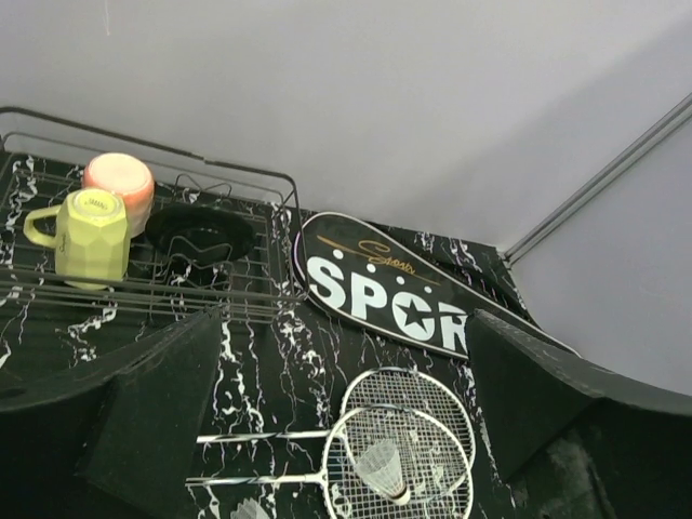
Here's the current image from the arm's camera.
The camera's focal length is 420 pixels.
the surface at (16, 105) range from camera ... 56.7 centimeters.
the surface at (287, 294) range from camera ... 69.7 centimeters.
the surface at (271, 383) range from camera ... 59.2 centimeters.
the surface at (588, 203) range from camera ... 96.3 centimeters.
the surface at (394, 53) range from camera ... 61.0 centimeters.
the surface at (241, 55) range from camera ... 57.0 centimeters.
